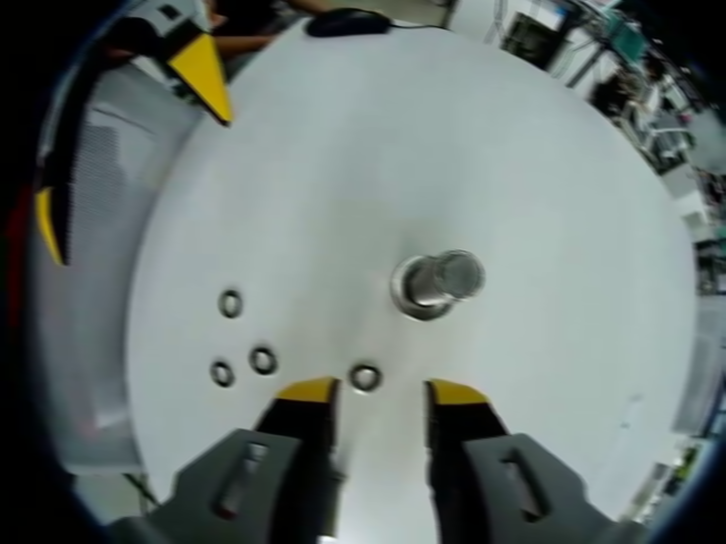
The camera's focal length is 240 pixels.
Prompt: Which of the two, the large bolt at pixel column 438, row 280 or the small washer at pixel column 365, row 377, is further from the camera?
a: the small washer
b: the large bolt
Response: a: the small washer

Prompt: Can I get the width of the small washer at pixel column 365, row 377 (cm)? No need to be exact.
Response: 2 centimeters

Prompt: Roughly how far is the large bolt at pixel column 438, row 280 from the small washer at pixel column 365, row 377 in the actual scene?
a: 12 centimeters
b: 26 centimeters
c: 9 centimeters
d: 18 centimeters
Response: c: 9 centimeters

